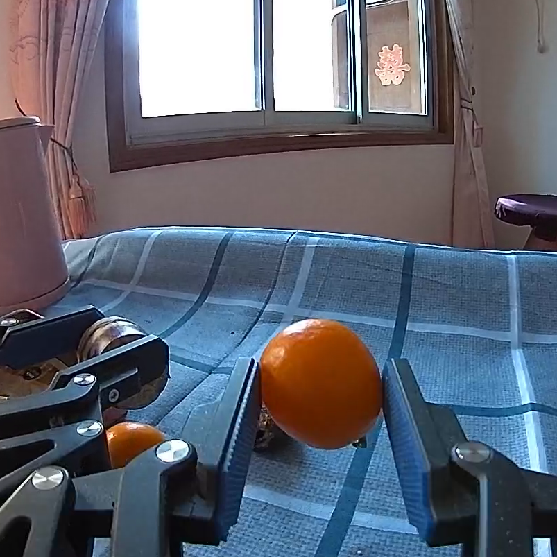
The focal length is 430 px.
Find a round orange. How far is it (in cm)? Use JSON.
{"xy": [320, 382], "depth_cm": 11.1}
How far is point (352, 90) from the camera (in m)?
1.840
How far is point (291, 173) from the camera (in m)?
1.596
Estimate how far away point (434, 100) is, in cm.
218.6
